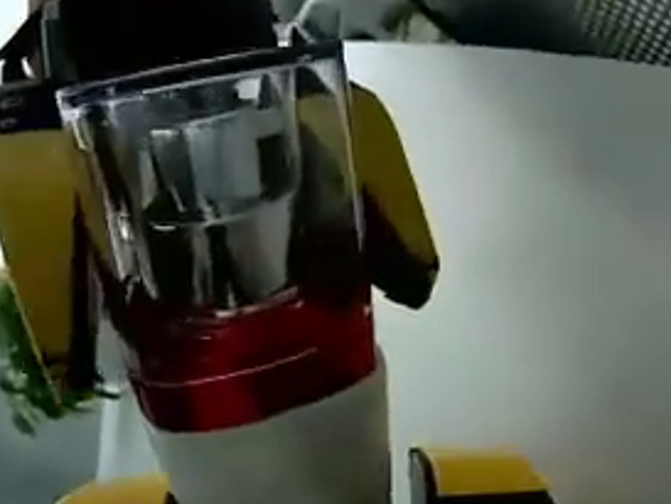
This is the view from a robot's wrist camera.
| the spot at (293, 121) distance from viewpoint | 0.08 metres. |
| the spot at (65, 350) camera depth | 0.07 metres. |
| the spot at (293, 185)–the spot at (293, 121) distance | 0.01 metres. |
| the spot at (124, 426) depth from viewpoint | 0.82 metres. |
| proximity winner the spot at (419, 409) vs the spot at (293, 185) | The spot at (293, 185). |
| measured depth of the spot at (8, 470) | 2.47 metres. |
